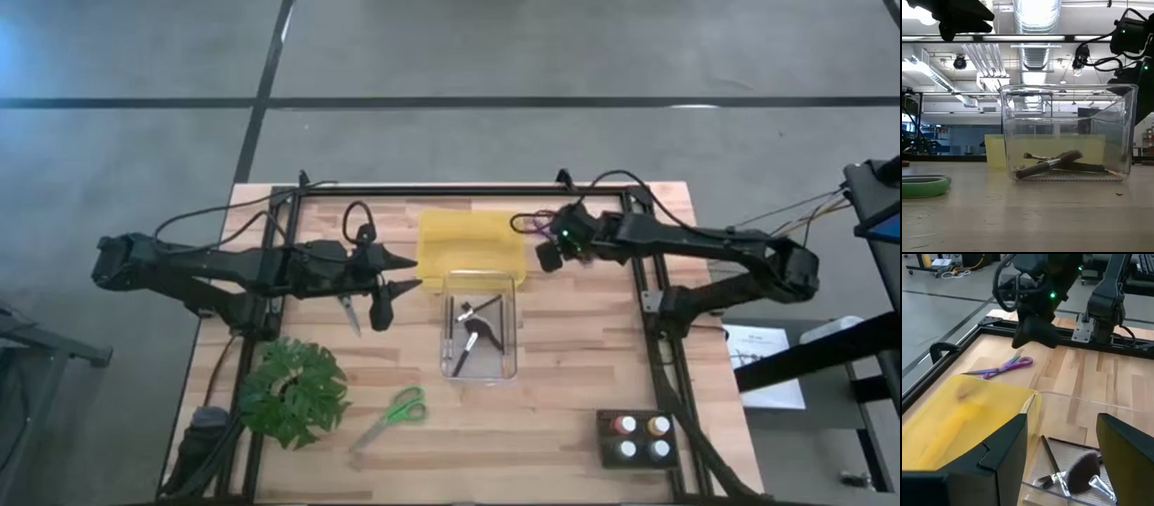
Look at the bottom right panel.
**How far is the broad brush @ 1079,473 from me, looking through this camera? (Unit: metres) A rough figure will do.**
The depth is 0.36 m.

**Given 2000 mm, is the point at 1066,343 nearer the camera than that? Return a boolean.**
True

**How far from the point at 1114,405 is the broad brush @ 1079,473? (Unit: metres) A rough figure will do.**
It's about 0.18 m.

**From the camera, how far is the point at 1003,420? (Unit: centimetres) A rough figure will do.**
Around 45 cm.

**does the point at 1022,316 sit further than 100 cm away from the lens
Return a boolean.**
False

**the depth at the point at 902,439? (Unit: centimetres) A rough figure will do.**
36 cm.

